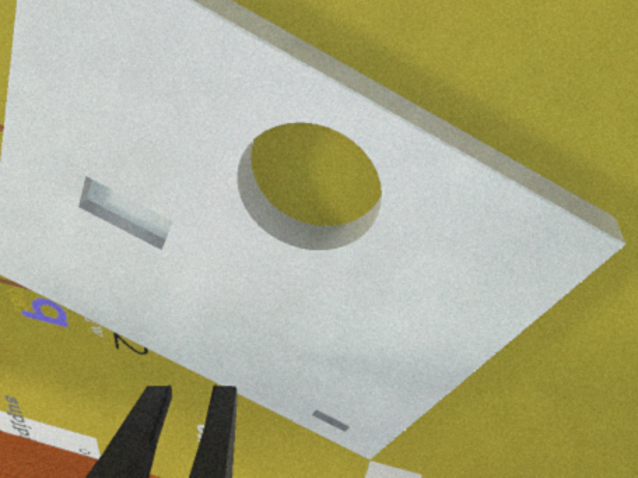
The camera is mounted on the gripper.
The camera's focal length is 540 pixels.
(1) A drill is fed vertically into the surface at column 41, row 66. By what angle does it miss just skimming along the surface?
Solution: 90°.
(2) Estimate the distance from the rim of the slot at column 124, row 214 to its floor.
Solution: 0.5 cm.
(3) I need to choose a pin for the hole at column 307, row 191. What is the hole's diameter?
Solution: 3.9 cm.
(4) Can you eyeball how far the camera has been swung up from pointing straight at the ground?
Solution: 38°.
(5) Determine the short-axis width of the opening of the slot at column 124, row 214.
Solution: 1.3 cm.
